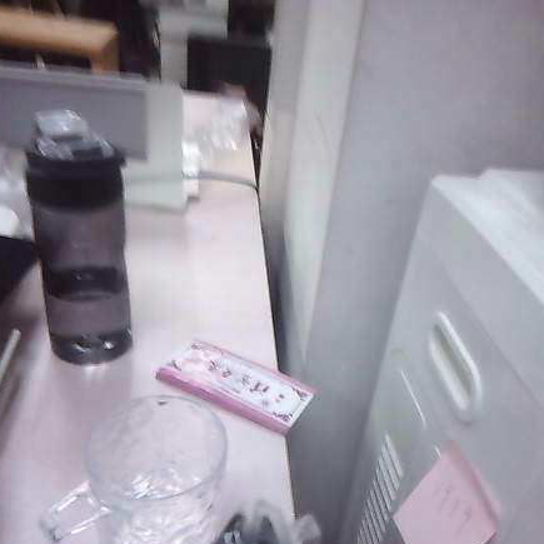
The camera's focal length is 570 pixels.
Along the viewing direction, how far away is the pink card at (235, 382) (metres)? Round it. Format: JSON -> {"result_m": 0.50}
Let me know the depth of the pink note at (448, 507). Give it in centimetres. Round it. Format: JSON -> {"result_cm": 38}
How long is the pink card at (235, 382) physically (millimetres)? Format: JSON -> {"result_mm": 130}
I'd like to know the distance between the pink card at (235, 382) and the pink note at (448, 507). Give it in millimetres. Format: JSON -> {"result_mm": 210}
